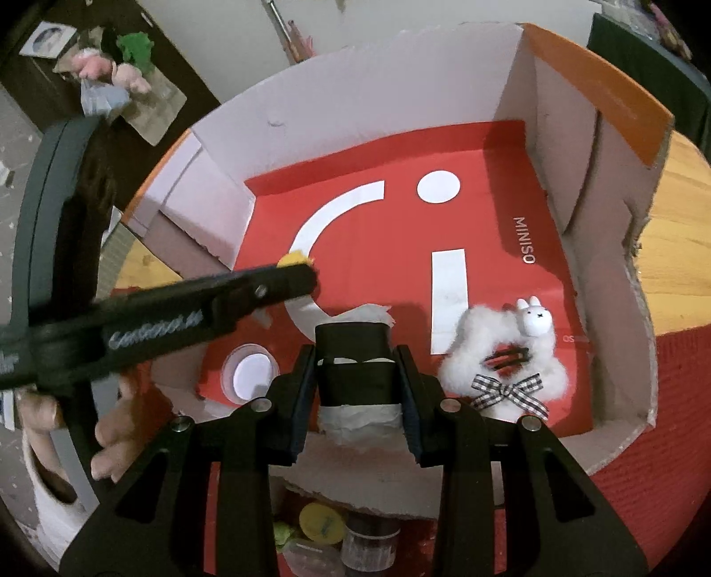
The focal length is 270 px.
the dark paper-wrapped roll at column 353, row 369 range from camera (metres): 0.10
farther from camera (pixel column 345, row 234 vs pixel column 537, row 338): pixel column 345, row 234
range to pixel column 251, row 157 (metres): 0.21
